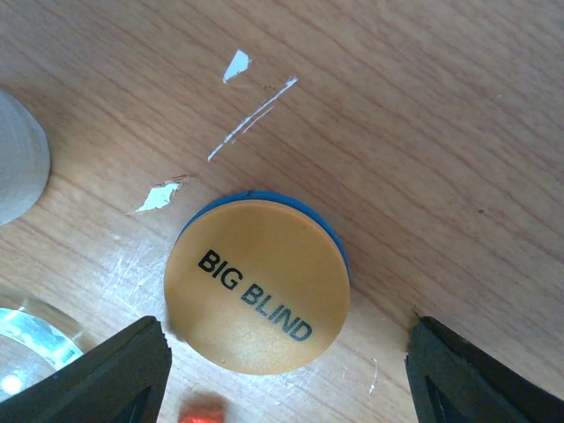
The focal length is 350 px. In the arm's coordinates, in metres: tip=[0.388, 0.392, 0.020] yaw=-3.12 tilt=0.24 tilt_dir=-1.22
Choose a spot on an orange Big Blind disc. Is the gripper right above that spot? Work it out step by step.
Orange Big Blind disc: at (257, 275)
Where the gripper would land: (286, 333)
Offset right in the picture ≈ -0.008 m
Offset up in the picture ≈ 0.019 m
Picture right, in the arm's axes = (cos(yaw), sin(yaw)) = (cos(-3.12), sin(-3.12)) = (-1.000, -0.022)
Picture up, in the arm's axes = (-sin(yaw), cos(yaw)) = (0.022, -1.000)
Move = offset right * picture right + offset up * picture up = -0.008 * (-1.000, -0.022) + 0.019 * (0.022, -1.000) = (0.008, -0.019) m
Target = tip + move = (0.388, 0.392) + (0.008, -0.019) = (0.396, 0.373) m
Length of the move = sqrt(0.008^2 + (-0.019)^2) = 0.021 m
Lined up (within 0.02 m)? 0.021 >= 0.02, so no
